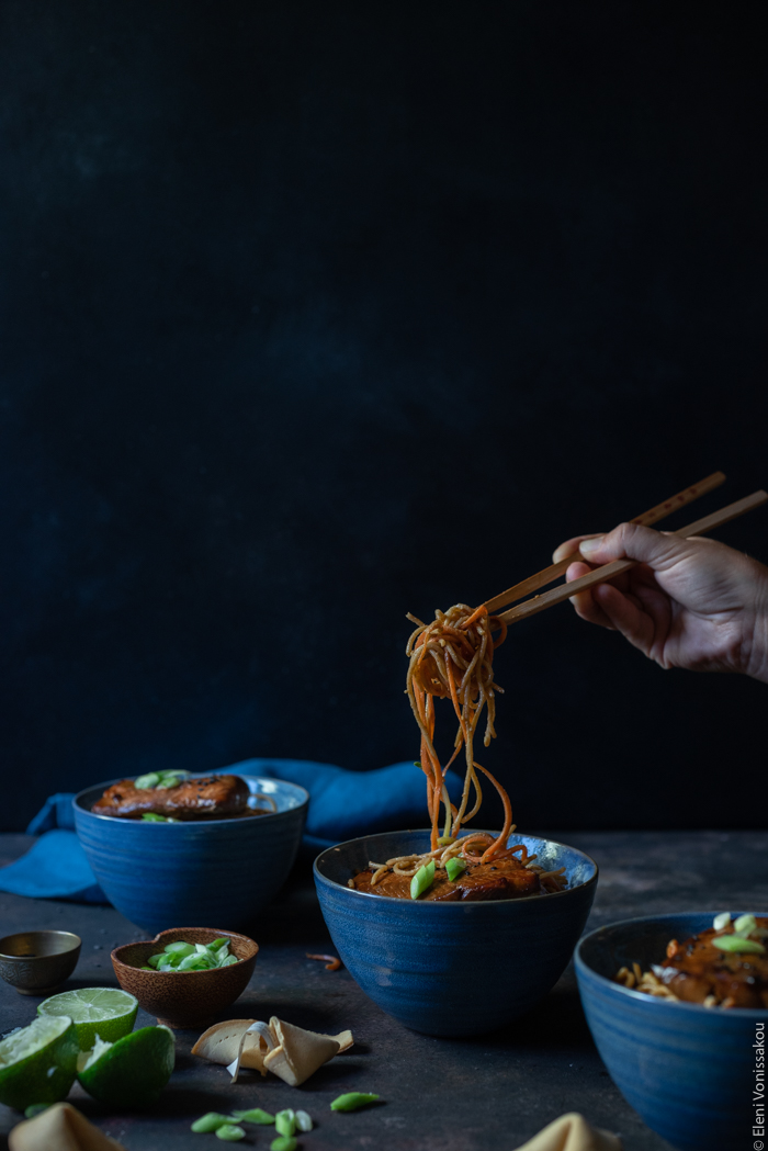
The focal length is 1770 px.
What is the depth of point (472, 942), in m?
0.868
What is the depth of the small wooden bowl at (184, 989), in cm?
90.4
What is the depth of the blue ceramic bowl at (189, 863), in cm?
103.5
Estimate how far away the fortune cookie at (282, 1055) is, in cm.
87.0
